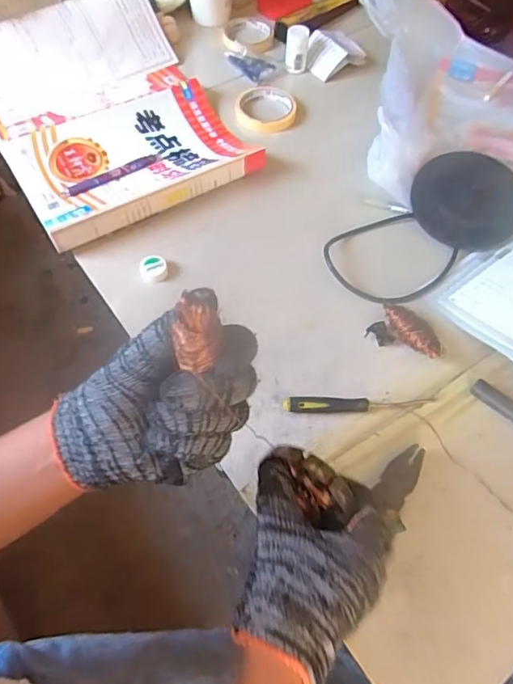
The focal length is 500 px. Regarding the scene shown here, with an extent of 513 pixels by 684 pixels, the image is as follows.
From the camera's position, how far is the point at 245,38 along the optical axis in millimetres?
863

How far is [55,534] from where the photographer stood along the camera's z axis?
3.009ft

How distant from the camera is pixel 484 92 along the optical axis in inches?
29.54

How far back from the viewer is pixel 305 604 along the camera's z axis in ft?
0.987

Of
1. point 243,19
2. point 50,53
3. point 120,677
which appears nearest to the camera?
point 120,677

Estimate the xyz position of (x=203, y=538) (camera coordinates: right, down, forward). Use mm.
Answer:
(-91, 340, 858)

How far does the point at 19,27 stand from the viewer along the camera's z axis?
735 millimetres

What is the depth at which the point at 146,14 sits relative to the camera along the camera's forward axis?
793 mm

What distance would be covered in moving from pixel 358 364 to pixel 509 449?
0.563 feet

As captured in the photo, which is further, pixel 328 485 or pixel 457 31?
pixel 457 31

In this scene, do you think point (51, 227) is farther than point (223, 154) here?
No

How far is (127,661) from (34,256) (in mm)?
1005

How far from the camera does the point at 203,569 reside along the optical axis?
0.821 m

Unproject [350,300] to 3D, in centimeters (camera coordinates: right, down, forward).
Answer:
(11.1, -4.9, 58.2)

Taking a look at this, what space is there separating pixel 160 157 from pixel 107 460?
0.522 meters

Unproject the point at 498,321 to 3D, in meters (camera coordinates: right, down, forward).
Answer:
(0.274, -0.023, 0.555)

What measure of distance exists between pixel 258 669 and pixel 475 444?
31.8 cm

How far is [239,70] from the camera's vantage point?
2.662 feet

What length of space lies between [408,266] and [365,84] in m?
0.358

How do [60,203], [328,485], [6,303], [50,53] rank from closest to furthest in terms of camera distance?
1. [328,485]
2. [60,203]
3. [50,53]
4. [6,303]

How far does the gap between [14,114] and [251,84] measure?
358 millimetres

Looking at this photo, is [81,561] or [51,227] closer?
[51,227]

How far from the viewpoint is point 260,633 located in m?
0.294
